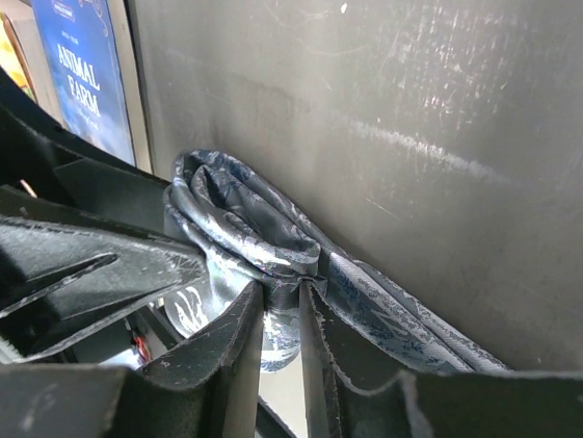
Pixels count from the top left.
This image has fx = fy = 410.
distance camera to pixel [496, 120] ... 8.8 centimeters.
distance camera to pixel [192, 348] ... 8.5 centimeters.
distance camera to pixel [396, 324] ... 11.9 centimeters.
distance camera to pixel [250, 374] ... 9.8 centimeters.
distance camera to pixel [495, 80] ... 8.6 centimeters.
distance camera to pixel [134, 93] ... 21.9 centimeters.
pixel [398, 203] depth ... 11.5 centimeters.
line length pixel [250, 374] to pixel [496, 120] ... 8.1 centimeters.
